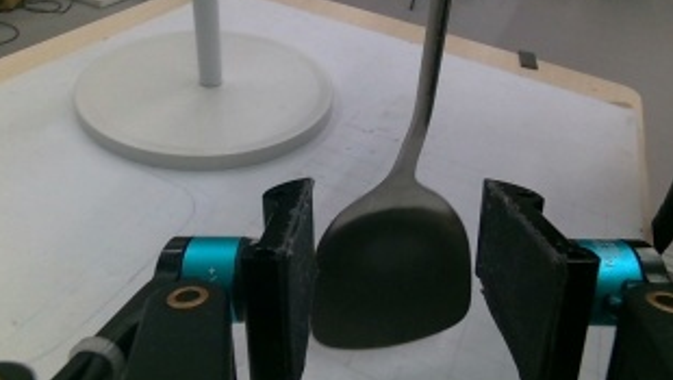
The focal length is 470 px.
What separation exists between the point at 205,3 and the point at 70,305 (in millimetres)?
230

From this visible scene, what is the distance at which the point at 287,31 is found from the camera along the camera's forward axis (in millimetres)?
526

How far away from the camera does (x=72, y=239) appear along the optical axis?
27.9 centimetres

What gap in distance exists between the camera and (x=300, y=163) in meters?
0.352

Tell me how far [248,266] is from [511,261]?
0.161 feet

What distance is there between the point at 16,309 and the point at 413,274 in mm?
201

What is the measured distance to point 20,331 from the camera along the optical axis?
9.18 inches

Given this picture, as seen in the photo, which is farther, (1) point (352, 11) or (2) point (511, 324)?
(1) point (352, 11)

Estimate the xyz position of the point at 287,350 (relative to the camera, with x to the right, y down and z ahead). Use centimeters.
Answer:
(-0.8, 2.7, 7.8)

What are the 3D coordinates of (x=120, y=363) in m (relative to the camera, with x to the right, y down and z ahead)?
(-0.029, 0.024, 0.064)

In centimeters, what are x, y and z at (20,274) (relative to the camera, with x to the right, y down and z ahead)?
(-17.0, 4.6, 25.8)

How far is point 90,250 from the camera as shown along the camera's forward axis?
0.274m

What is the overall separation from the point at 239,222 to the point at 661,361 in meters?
0.267

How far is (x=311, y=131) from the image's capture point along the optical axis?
372mm

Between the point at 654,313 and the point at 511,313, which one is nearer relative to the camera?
the point at 654,313

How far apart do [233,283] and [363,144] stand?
310mm

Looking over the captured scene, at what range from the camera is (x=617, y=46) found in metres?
2.409

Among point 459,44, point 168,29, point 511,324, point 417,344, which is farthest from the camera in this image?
point 459,44

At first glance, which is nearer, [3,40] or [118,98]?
[118,98]

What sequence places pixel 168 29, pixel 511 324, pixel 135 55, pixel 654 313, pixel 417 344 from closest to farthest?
pixel 654 313 < pixel 511 324 < pixel 417 344 < pixel 135 55 < pixel 168 29

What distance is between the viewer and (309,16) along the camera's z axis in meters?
0.568

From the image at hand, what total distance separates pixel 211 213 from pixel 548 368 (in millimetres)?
258

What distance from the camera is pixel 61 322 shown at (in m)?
0.239
